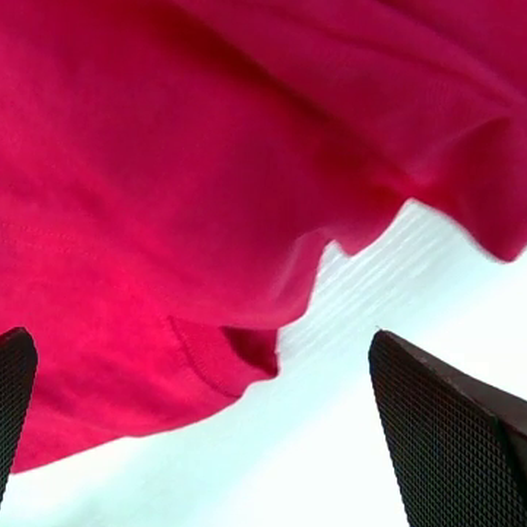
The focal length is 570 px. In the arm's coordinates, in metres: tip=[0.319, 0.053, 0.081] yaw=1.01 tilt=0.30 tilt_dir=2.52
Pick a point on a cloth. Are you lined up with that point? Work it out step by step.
Cloth: at (98, 133)
Spot straight below the gripper: (198, 251)
Gap right in the image ~ -0.031 m
Gap up in the image ~ 0.035 m
Image right, in the arm's axes = (cos(yaw), sin(yaw)) = (cos(1.01), sin(1.01)) = (0.532, 0.847)
Image up, in the arm's axes = (-sin(yaw), cos(yaw)) = (-0.847, 0.532)
Move = gap right * image right + gap up * image up = -0.031 * (0.532, 0.847) + 0.035 * (-0.847, 0.532) = (-0.046, -0.008) m
New position = tip + move = (0.319, 0.053) + (-0.046, -0.008) = (0.273, 0.045) m
Length of the move = sqrt((-0.046)**2 + (-0.008)**2) = 0.047 m
Lined up (within 0.02 m)? 0.047 >= 0.02, so no
